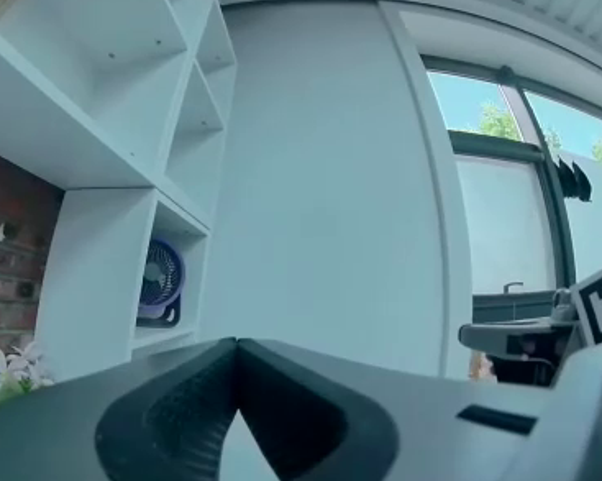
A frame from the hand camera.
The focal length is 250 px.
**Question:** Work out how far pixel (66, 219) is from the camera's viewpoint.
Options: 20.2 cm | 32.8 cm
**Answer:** 32.8 cm

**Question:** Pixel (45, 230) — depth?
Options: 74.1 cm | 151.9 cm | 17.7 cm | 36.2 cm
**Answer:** 36.2 cm

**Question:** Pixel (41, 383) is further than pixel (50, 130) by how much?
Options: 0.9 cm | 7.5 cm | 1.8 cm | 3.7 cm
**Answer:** 3.7 cm

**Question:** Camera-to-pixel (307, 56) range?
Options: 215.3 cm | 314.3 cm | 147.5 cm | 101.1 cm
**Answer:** 101.1 cm

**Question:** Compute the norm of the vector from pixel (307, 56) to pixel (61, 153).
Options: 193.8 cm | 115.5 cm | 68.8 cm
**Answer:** 115.5 cm

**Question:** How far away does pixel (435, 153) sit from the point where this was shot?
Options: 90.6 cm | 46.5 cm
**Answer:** 90.6 cm

